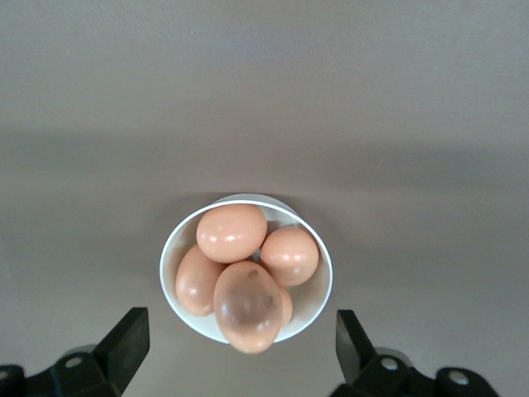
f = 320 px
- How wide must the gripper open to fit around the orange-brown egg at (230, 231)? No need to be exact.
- About 46 millimeters across.
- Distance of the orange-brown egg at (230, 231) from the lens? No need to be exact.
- The orange-brown egg at (230, 231) sits about 205 millimeters away.
